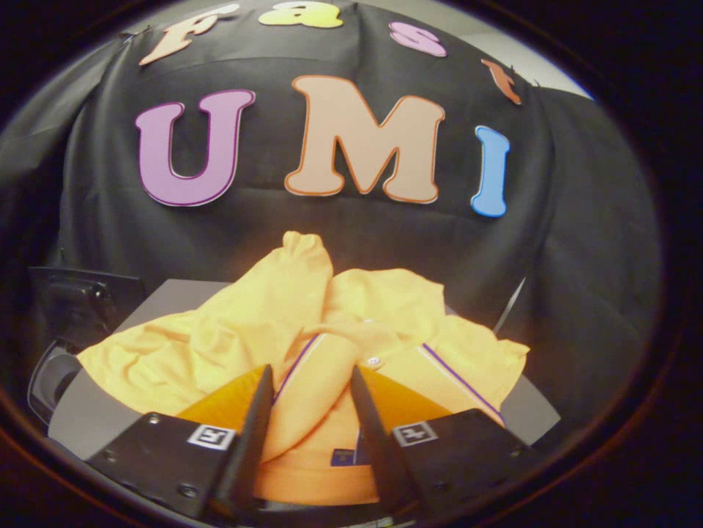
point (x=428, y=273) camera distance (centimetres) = 60.2
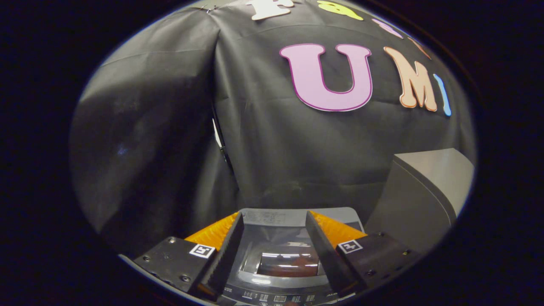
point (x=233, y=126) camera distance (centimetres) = 29.5
